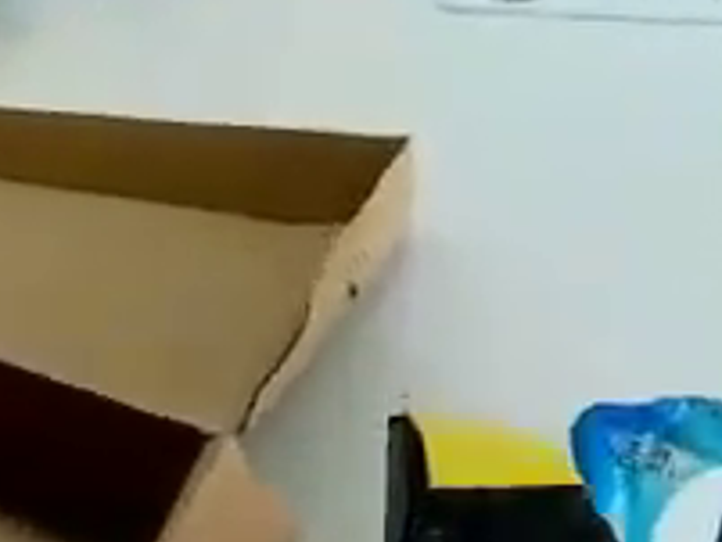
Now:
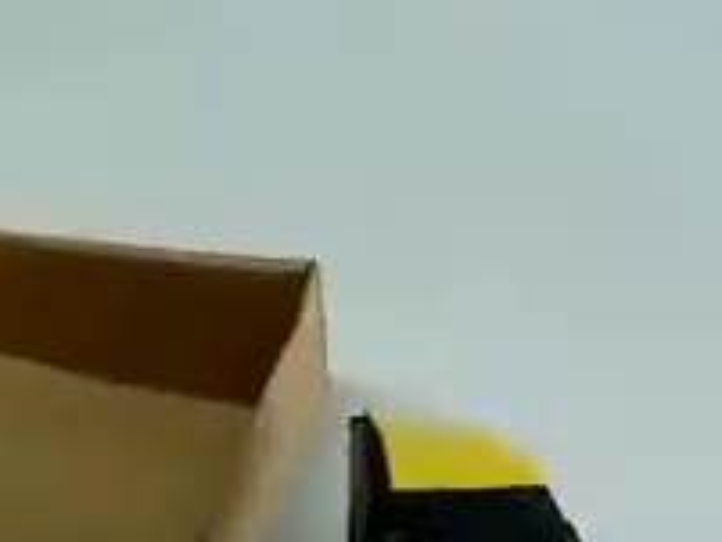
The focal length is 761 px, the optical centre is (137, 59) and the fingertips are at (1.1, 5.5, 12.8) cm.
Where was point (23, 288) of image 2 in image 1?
[178, 158]
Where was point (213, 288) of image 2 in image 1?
[328, 152]
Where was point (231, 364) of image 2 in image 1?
[335, 200]
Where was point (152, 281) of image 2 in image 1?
[280, 149]
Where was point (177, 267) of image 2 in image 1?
[302, 139]
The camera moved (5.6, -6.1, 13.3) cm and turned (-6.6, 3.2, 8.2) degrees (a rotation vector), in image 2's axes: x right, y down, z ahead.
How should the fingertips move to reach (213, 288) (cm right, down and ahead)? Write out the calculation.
Match in image 1: (328, 152)
Lens distortion: small
With the camera's turn undone = (328, 152) rotated by (6.6, -3.2, -8.2) degrees = (287, 39)
Parallax in y = 39 − 288 = -249 px
Pixels from centre = 39 − 59 = -20 px
Depth = (focal length × move down − pixels from centre × move ahead) / parallax = (761 × (-6.1) − (-20) × 13.3) / (-249) = (-4642.1 − (-266)) / (-249) = -4376.1 / (-249) = 17.6 cm
Right of the camera ≈ 1.8 cm
Down from the camera ≈ 5.5 cm
Offset = (right, down, depth) − fingertips = (1.8, 5.5, 17.6) − (1.1, 5.5, 12.8) = (0.7, 0.0, 4.8) cm
Is that point where the fingertips would close? no
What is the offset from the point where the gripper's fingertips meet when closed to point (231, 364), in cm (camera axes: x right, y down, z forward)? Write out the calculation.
Match in image 1: (335, 200)
Lens distortion: large, but it mostly cancels out here
With the camera's turn undone = (335, 200) rotated by (6.6, -3.2, -8.2) degrees = (300, 84)
Parallax in y = 84 − 364 = -280 px
Pixels from centre = 84 − 59 = 25 px
Depth = (focal length × move down − pixels from centre × move ahead) / parallax = (761 × (-6.1) − 25 × 13.3) / (-280) = (-4642.1 − 332.5) / (-280) = -4974.6 / (-280) = 17.8 cm
Right of the camera ≈ 2.3 cm
Down from the camera ≈ 7.6 cm
Offset = (right, down, depth) − fingertips = (2.3, 7.6, 17.8) − (1.1, 5.5, 12.8) = (1.2, 2.1, 5.0) cm
Is that point where the fingertips would close? no
